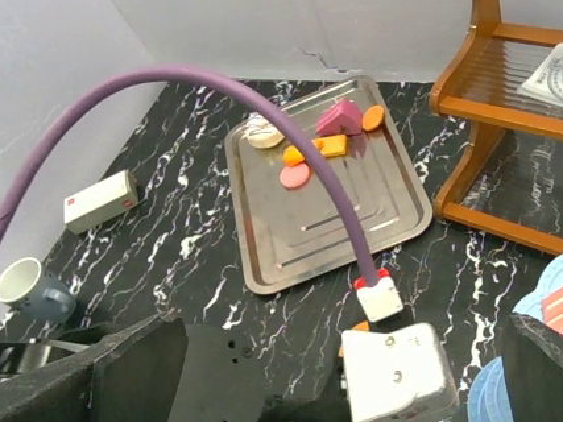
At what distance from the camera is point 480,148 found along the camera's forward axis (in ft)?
2.326

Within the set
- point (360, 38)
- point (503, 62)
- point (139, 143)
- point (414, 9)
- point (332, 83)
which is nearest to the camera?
point (503, 62)

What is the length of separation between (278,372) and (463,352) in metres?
0.216

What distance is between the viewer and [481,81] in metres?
0.602

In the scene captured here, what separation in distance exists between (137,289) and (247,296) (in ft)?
0.596

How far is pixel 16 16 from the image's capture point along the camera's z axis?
3.136 ft

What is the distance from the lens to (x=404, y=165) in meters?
0.771

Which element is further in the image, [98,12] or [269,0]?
[98,12]

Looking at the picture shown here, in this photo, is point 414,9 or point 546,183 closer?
point 546,183

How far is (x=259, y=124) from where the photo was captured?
3.097 ft

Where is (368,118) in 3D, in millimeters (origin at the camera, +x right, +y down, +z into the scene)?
(131, -137, 849)

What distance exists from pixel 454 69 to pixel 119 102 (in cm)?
69.4

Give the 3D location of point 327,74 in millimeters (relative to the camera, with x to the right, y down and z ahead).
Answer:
(81, -226, 973)

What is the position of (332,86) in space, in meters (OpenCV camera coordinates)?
(0.087, -0.201, 0.944)

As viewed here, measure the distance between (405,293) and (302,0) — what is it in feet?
1.606

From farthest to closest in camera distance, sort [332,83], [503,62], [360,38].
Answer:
1. [332,83]
2. [360,38]
3. [503,62]

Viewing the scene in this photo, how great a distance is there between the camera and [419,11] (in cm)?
80.8

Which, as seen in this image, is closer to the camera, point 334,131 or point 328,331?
point 328,331

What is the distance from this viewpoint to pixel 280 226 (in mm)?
804

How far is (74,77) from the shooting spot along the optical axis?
104.4cm

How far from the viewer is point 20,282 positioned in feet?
2.674

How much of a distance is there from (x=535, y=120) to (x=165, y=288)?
0.535 meters

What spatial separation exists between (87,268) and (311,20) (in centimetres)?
51.2
